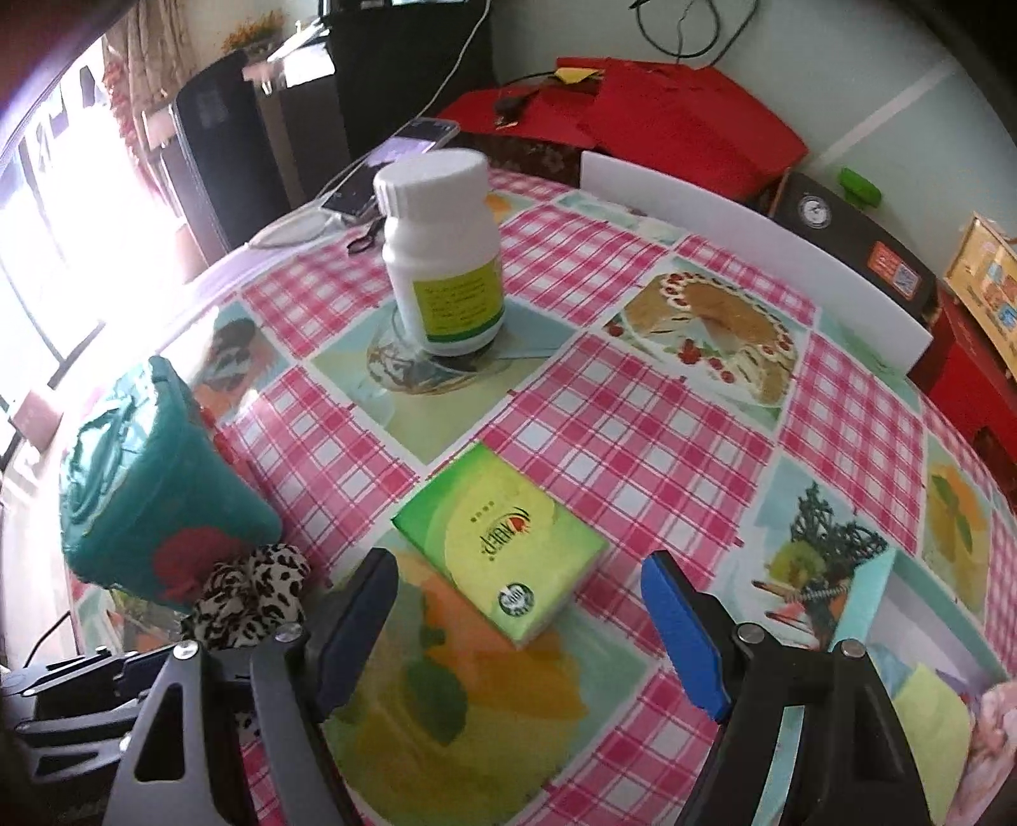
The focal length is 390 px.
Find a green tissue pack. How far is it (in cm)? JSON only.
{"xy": [499, 556], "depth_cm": 12.5}
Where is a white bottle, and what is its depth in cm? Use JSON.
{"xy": [441, 253], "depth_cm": 15.4}
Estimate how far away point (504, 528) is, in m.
0.130
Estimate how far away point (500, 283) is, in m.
0.189
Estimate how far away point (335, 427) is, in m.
0.186
